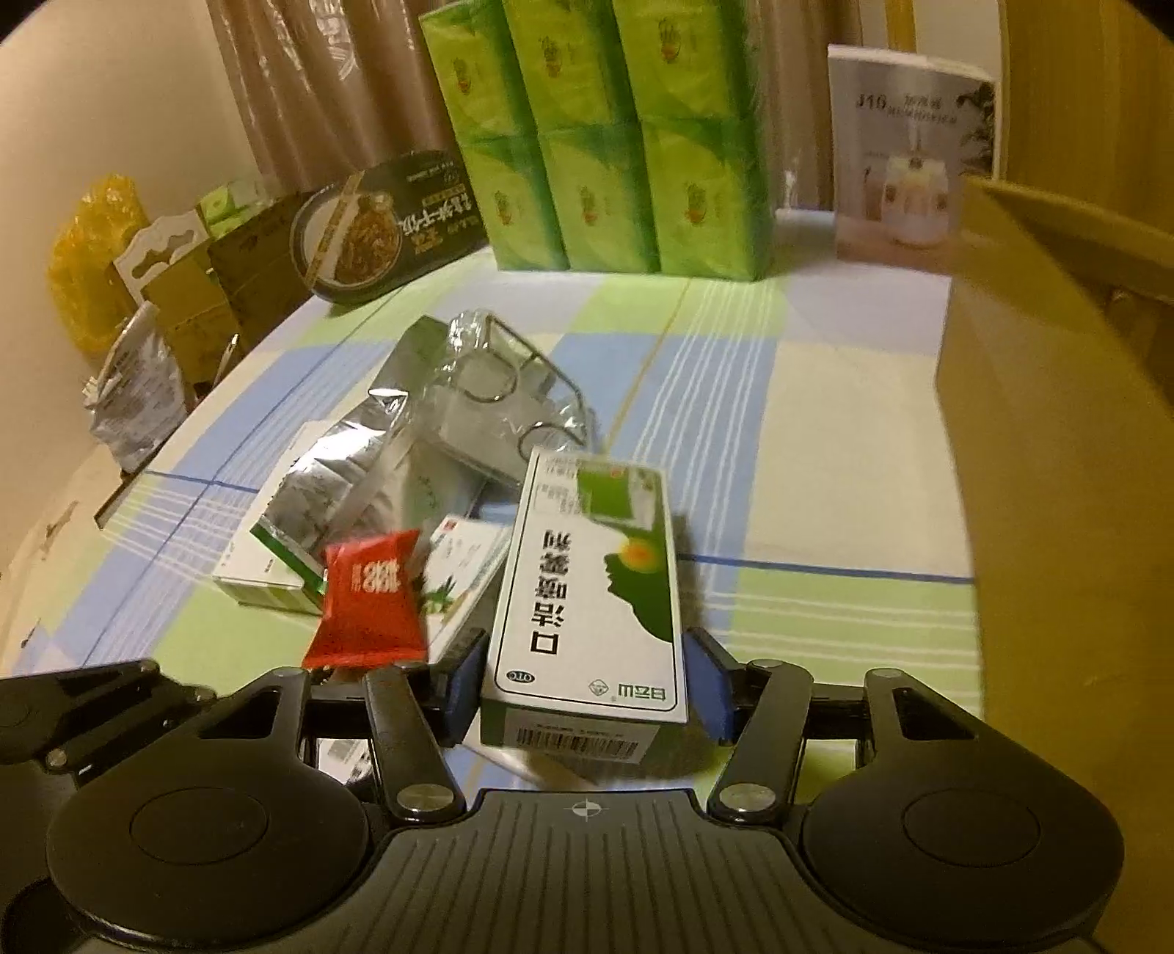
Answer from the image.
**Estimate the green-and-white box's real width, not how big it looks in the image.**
roughly 1.8 inches

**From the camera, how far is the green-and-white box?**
roughly 5.5 inches

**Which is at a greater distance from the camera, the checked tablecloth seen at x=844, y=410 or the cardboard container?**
the checked tablecloth

